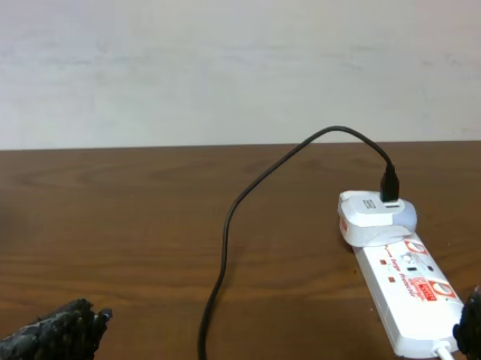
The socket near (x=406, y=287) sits 238 mm from the gripper's fingertips.
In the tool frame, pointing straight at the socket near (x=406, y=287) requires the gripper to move down.
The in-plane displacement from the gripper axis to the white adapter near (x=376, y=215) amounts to 98 mm to the right and 83 mm down.
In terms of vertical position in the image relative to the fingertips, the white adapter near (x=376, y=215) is further up.
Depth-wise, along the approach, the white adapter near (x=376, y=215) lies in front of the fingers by 231 mm.
